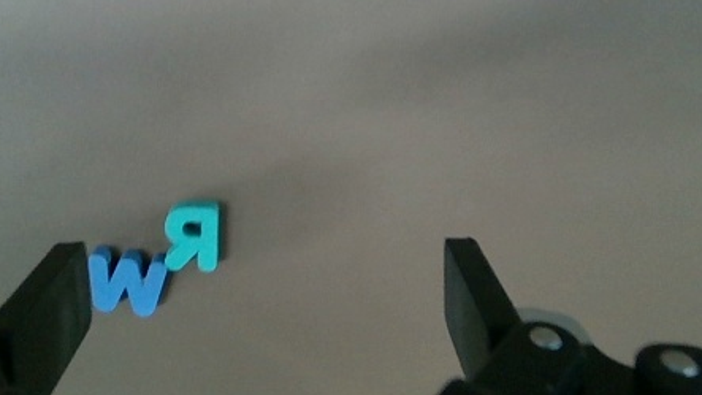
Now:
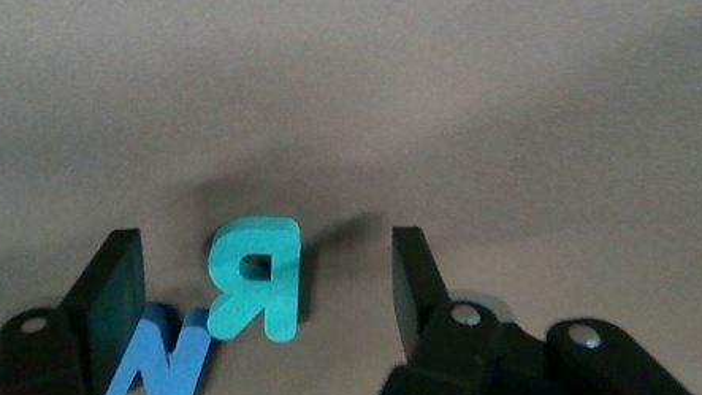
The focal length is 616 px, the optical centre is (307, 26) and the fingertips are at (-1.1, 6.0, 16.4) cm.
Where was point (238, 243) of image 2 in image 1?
[181, 216]
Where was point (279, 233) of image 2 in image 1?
[205, 209]
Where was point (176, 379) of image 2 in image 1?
[147, 294]
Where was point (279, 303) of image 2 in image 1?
[207, 249]
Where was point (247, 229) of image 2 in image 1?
[186, 207]
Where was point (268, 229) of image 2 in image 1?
[199, 207]
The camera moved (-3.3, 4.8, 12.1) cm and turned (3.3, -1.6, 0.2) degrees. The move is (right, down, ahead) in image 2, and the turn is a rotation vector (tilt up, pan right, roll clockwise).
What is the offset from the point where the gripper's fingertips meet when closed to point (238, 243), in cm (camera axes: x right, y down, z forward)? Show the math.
Match in image 1: (181, 216)
Lens distortion: small
Corrected for the turn = (181, 216) rotated by (-3.3, 1.6, -0.2) degrees = (197, 255)
Parallax in x = 197 - 238 = -41 px
Pixels from centre = 197 - 307 = -110 px
Depth = (focal length * move right - pixels from centre * move ahead) / parallax = (616 * (-3.3) - (-110) * 12.1) / (-41) = (-2032.8 - (-1331)) / (-41) = -701.8 / (-41) = 17.1 cm
Right of the camera = (x - centre x) * depth / focal length = (238 - 307) * 17.1 / 616 = -1.9 cm
Down from the camera = (y - centre y) * depth / focal length = (243 - 26) * 17.1 / 616 = 6.0 cm
From the fingertips = (right, down, depth) - fingertips = (-1.9, 6.0, 17.1) - (-1.1, 6.0, 16.4) = (-0.8, 0.0, 0.7) cm
Between the fingers? maybe
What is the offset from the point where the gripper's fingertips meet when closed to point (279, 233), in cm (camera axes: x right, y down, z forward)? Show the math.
Match in image 1: (205, 209)
Lens distortion: small
Corrected for the turn = (205, 209) rotated by (-3.3, 1.6, -0.2) degrees = (222, 248)
Parallax in x = 222 - 279 = -57 px
Pixels from centre = 222 - 307 = -85 px
Depth = (focal length * move right - pixels from centre * move ahead) / parallax = (616 * (-3.3) - (-85) * 12.1) / (-57) = (-2032.8 - (-1028.5)) / (-57) = -1004.3 / (-57) = 17.6 cm
Right of the camera = (x - centre x) * depth / focal length = (279 - 307) * 17.6 / 616 = -0.8 cm
Down from the camera = (y - centre y) * depth / focal length = (233 - 26) * 17.6 / 616 = 5.9 cm
From the fingertips = (right, down, depth) - fingertips = (-0.8, 5.9, 17.6) - (-1.1, 6.0, 16.4) = (0.3, -0.1, 1.2) cm
Between the fingers? maybe
